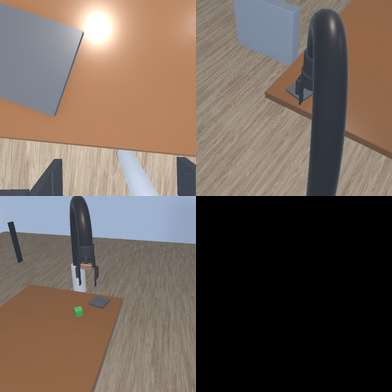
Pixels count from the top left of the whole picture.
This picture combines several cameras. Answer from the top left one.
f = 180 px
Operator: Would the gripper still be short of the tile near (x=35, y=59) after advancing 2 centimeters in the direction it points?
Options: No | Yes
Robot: Yes
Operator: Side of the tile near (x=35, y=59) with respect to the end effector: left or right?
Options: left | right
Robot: left
